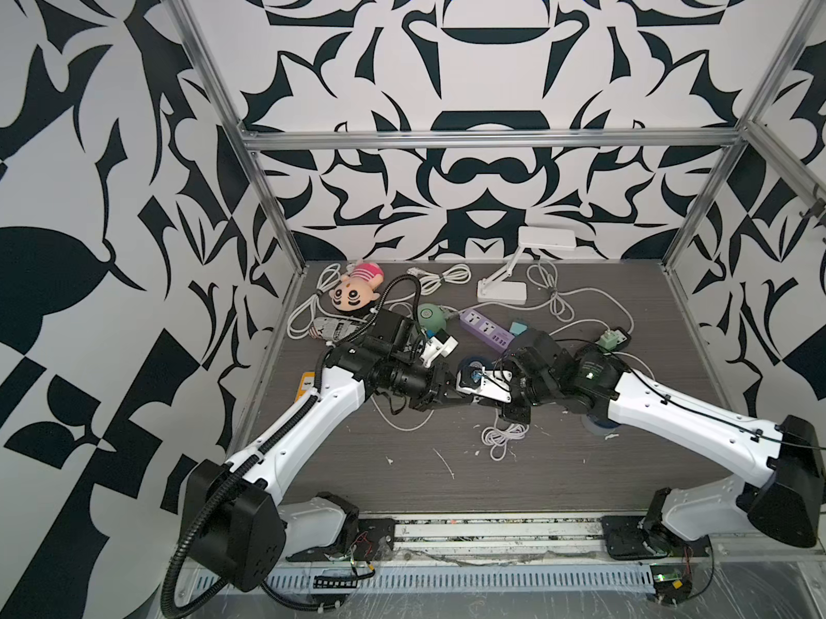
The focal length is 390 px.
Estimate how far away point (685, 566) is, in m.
0.724
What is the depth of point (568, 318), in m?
1.086
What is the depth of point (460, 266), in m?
1.157
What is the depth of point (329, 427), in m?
0.509
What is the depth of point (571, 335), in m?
0.885
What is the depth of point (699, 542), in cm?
74.7
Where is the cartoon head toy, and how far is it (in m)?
(360, 282), 1.068 m
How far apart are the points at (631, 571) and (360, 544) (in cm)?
50.9
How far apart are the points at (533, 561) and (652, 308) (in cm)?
73.8
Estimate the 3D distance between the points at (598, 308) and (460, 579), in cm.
73.4
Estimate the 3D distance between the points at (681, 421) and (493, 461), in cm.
46.0
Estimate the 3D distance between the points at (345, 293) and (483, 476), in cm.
56.8
